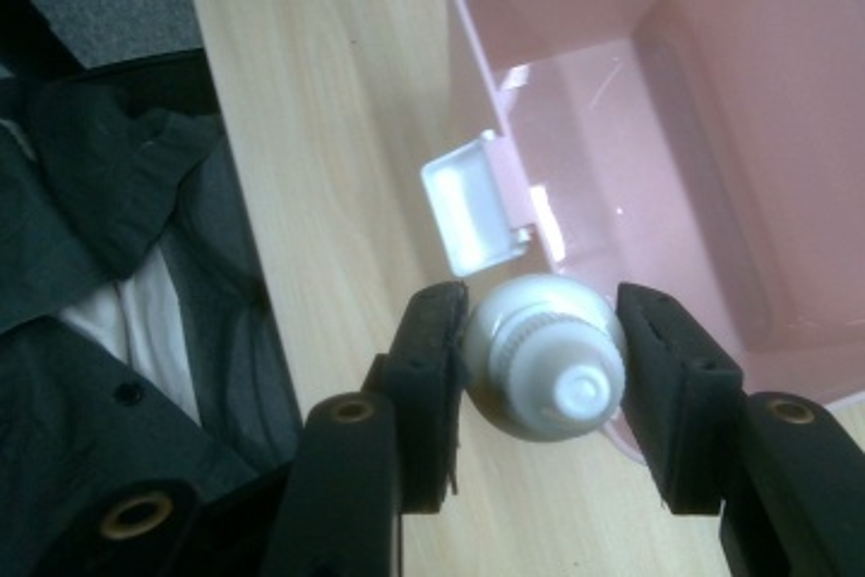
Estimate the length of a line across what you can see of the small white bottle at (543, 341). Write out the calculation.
Physical span: about 2.8 cm
Opposite edges: (543, 275), (543, 438)
Apparent span = 438 - 275 = 163 px
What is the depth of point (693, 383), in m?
0.072
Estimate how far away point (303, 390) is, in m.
0.287
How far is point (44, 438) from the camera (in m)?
0.319
